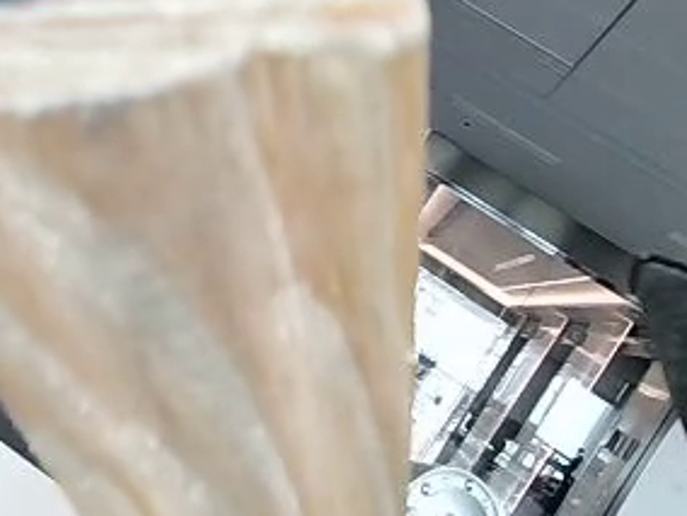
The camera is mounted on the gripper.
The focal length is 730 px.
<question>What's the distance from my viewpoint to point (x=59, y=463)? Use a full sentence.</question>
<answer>Relative to the camera, point (x=59, y=463) sits at a depth of 8.1 centimetres.</answer>
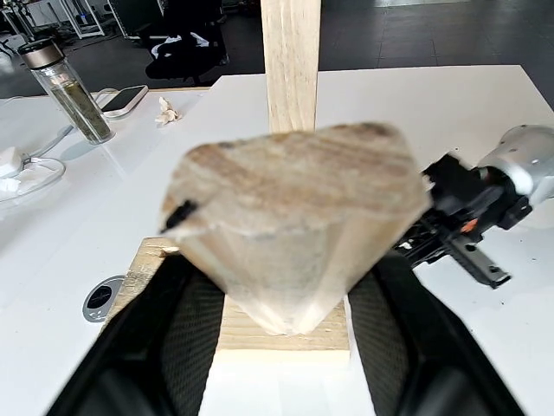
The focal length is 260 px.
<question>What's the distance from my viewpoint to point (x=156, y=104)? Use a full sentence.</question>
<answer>Relative to the camera, point (x=156, y=104) sits at a depth of 56.5 centimetres.</answer>
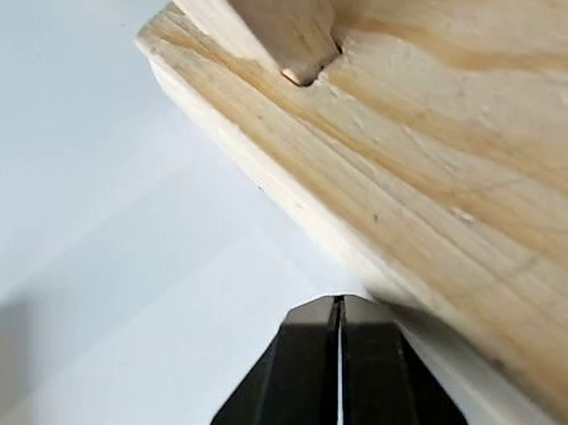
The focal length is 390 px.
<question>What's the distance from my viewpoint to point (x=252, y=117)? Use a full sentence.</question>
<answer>Relative to the camera, point (x=252, y=117) sits at a depth of 11.4 centimetres.</answer>
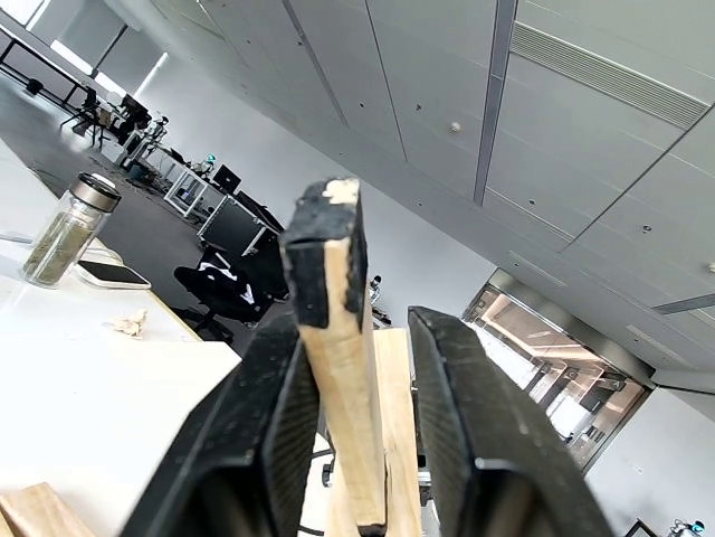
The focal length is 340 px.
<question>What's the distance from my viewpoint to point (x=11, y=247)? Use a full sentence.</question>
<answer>Relative to the camera, point (x=11, y=247) sits at a depth of 58.2 centimetres.</answer>
